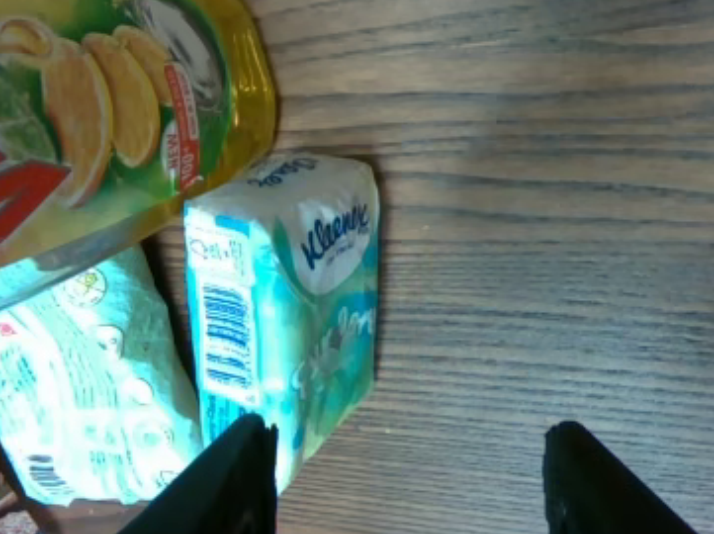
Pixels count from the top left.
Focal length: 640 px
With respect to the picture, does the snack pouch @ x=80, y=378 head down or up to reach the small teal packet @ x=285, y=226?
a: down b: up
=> b
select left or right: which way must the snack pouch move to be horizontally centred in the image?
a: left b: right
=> b
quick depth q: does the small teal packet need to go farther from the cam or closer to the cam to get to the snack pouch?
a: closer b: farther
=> b
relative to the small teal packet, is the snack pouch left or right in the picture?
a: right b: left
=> b
